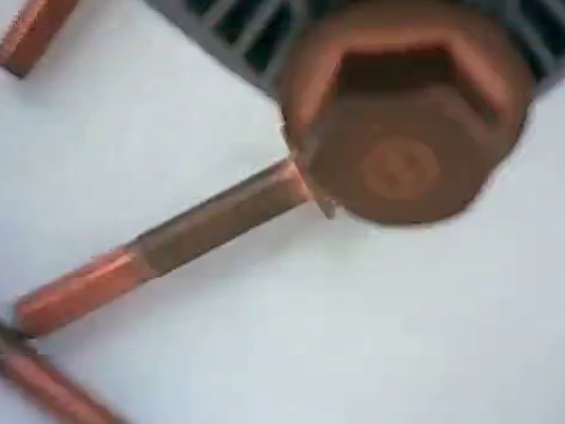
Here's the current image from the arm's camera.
(1) Depth of the spot at column 562, row 95 from the viewer? Tell me briefly.
Solution: Depth: 25.3 centimetres.
(2) depth of the spot at column 24, row 198
Tell me briefly.
Solution: Depth: 24.4 centimetres.
(3) How much distance separates the camera from the spot at column 155, row 33? Answer in a sentence.
Solution: Its depth is about 23.7 centimetres.
(4) So how far away from us is the spot at column 56, row 227 in this picture? Tell me briefly.
Solution: Looks like 24.7 centimetres.
(5) In this picture, how far from the camera is the spot at column 98, row 0? Answer in a sentence.
Solution: It's 23.3 centimetres away.
(6) Estimate the true distance between the spot at column 24, row 198 and the spot at column 476, row 218. Tell me briefly.
Solution: Roughly 21.0 centimetres in a straight line.
(7) Say the depth of the spot at column 476, row 218. Answer in a sentence.
Solution: The spot at column 476, row 218 sits about 26.0 centimetres away.
(8) If I'm looking through this camera, how far away is the spot at column 553, row 100? Tell me briefly.
Solution: 25.3 centimetres from the camera.
